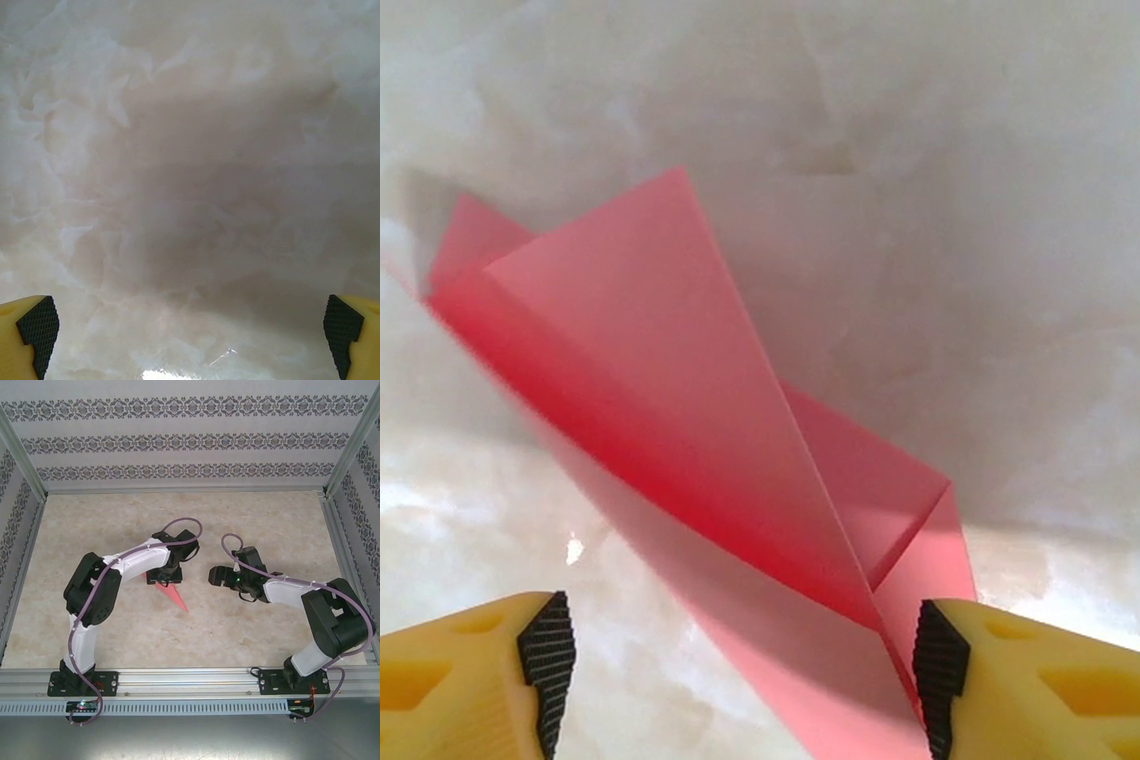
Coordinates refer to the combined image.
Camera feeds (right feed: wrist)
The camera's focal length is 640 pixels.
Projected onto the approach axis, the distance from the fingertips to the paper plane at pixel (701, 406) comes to 31 mm.
